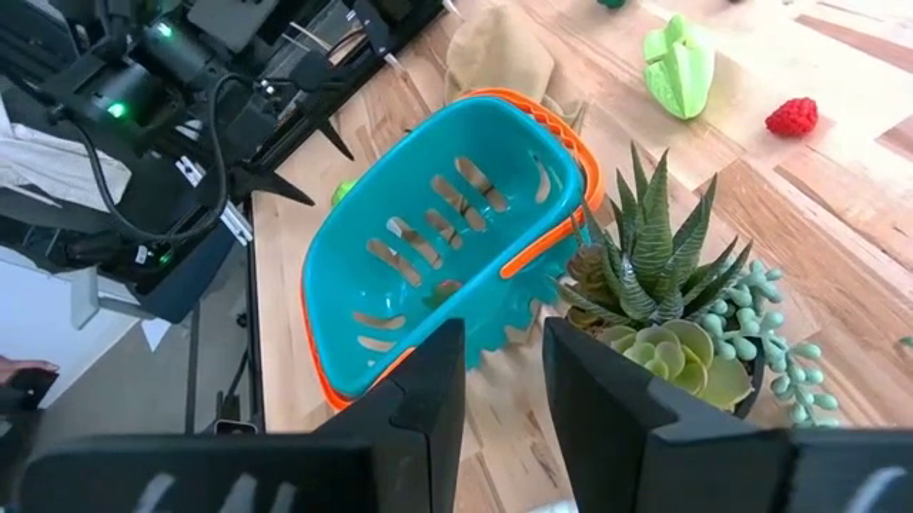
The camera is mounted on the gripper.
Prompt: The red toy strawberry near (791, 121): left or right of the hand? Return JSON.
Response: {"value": "right"}

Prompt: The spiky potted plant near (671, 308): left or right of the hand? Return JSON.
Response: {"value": "right"}

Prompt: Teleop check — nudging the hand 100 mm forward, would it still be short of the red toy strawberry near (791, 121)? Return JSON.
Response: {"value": true}

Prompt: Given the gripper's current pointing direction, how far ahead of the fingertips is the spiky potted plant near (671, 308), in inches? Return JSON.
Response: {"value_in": 3.8}

